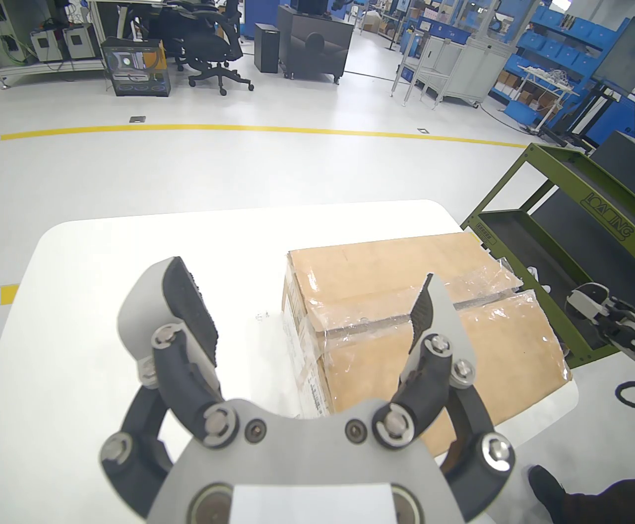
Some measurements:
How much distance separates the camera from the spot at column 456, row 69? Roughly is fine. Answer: approximately 10 ft
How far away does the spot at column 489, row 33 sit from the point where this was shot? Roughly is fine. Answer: approximately 11 ft
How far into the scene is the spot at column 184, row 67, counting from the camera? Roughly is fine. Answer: approximately 8 ft
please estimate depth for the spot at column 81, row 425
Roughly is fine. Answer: approximately 1 ft
